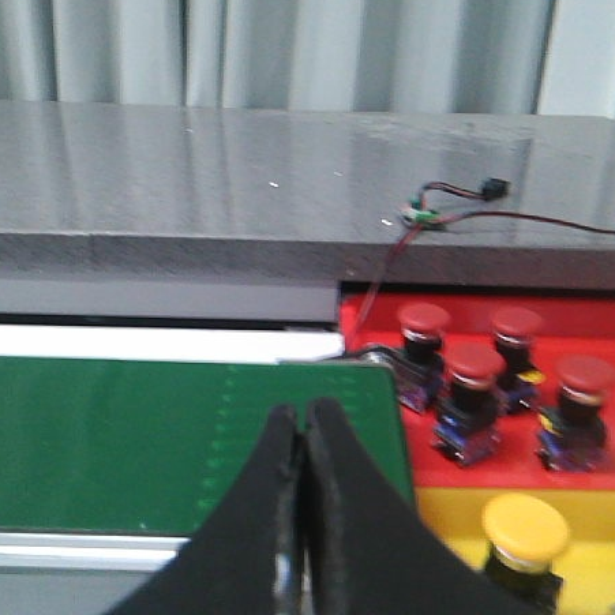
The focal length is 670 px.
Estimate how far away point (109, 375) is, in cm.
42.4
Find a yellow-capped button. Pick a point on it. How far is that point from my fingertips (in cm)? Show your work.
Where the fingertips would meet: pixel (313, 456), depth ≈ 11.7 cm
Yellow-capped button: pixel (527, 529), depth ≈ 30.1 cm
Ahead = object depth - fingertip depth = 30.1 - 11.7 = 18.4 cm
Right of the fingertips ≈ 10.0 cm
Down from the fingertips ≈ 8.3 cm
Total distance = √(ahead² + right² + down²) = √(18.4² + 10.0² + 8.3²) = 22.5 cm
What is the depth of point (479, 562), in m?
0.380
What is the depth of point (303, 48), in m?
1.148
